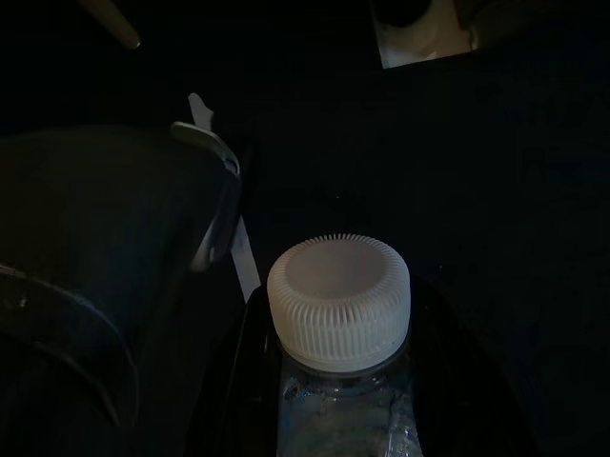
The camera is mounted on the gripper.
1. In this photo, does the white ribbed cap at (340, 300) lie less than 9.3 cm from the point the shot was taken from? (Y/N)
Y
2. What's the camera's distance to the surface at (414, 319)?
Approximately 0.073 m.
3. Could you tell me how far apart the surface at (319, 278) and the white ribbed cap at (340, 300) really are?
Just about 0.007 m.
